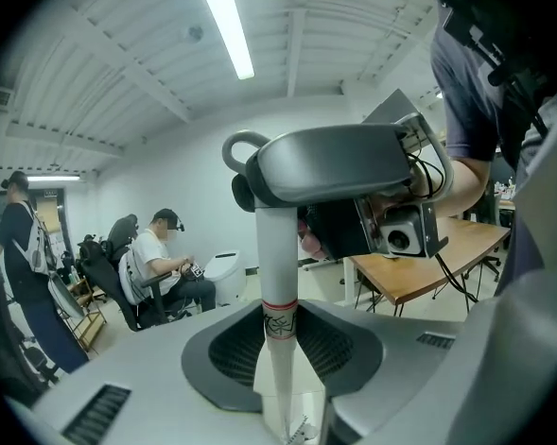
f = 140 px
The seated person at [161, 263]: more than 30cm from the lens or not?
yep

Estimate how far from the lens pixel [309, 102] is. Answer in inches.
74.3in, roughly.

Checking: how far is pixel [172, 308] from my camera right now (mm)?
The camera is 864mm from pixel [172, 308].

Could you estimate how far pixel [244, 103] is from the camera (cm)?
Maybe 190.2cm.

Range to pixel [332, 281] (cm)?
Pixel [332, 281] sits about 166.8cm away.

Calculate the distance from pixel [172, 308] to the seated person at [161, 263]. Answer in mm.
They're about 402mm apart.

